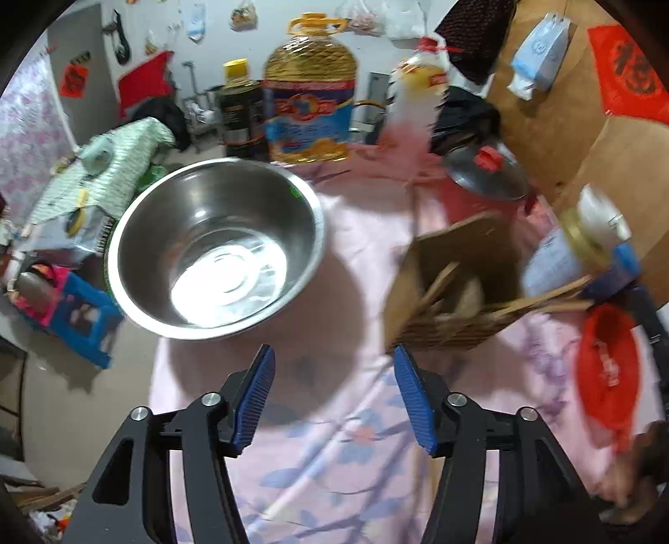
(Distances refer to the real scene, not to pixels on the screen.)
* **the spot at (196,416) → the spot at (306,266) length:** 8.6 inches
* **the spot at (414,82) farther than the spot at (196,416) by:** 9.5 inches
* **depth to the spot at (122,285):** 8.3 inches
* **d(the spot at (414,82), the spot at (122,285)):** 19.5 inches
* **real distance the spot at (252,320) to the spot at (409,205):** 15.0 inches
